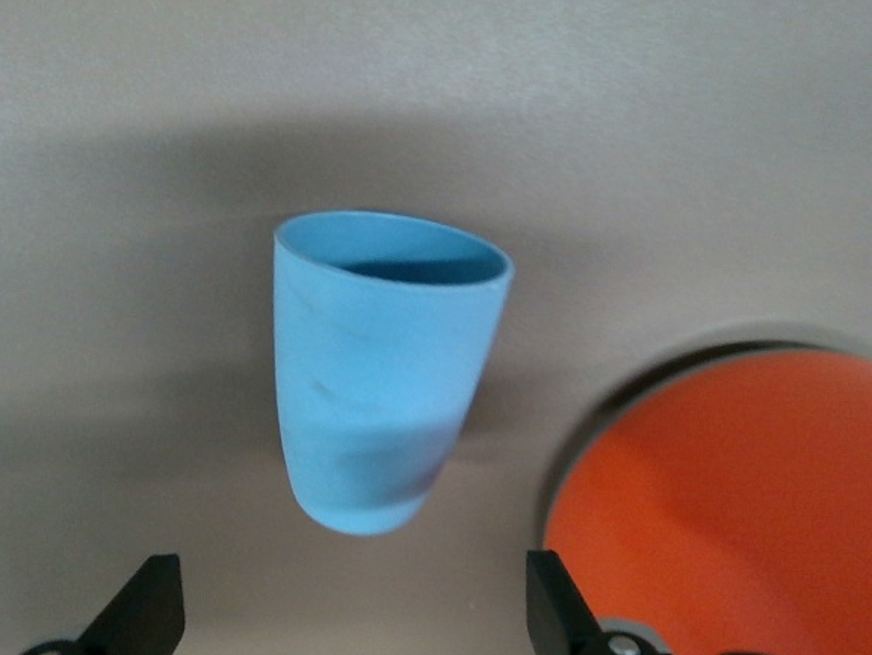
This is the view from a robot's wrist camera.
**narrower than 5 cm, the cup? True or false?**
false

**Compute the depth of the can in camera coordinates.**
roughly 17.6 cm

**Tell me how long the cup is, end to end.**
roughly 12.1 cm

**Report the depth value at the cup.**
roughly 18.1 cm

